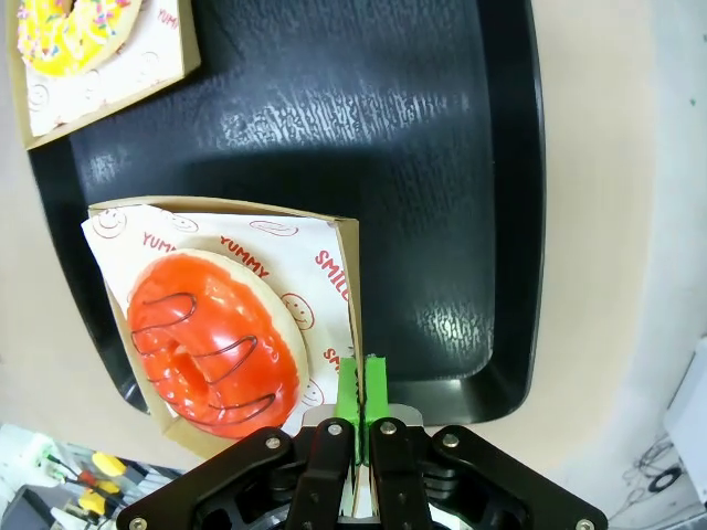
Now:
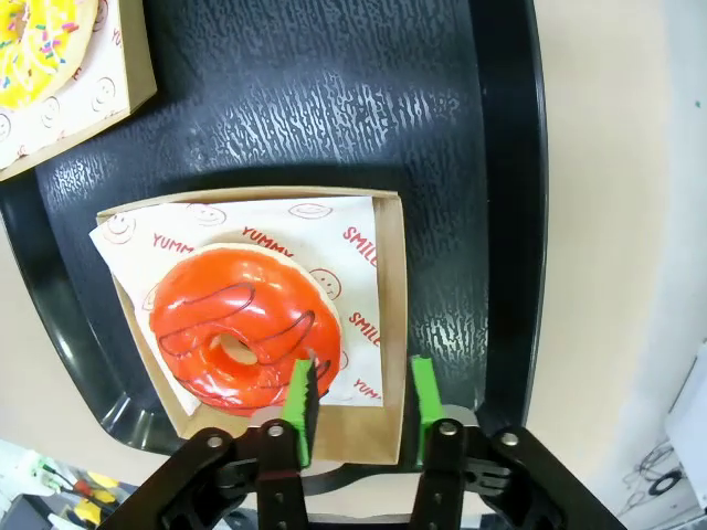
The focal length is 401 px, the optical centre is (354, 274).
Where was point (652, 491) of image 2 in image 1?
[652, 488]
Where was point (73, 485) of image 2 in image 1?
[78, 475]
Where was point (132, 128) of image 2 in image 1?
[173, 97]
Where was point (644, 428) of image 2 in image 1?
[643, 424]
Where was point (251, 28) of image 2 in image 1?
[288, 10]
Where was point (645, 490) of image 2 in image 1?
[645, 487]
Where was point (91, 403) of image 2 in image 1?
[112, 369]
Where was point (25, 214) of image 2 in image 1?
[59, 181]
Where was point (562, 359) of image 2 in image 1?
[564, 315]
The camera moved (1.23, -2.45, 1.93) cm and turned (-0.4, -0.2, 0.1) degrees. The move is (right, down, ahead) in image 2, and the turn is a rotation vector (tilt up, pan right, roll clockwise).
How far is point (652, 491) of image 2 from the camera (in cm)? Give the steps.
In image 1: (652, 488)
Lens distortion: too large to triangulate
Estimated depth ~ 155.3 cm
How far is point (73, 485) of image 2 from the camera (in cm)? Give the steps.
In image 1: (78, 475)
Lens distortion: too large to triangulate
Estimated depth ~ 62.6 cm
